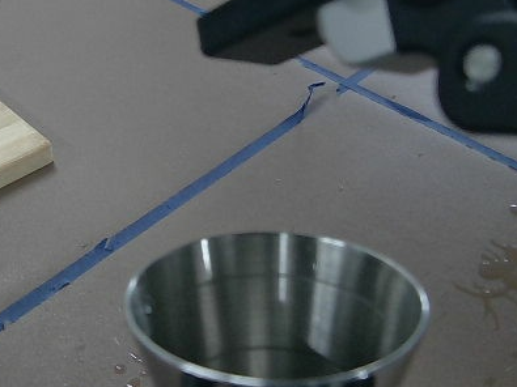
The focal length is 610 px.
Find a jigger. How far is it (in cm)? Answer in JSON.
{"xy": [279, 339], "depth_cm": 18.9}
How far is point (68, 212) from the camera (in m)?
0.386
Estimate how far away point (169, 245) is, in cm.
36.9
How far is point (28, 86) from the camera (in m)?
0.490
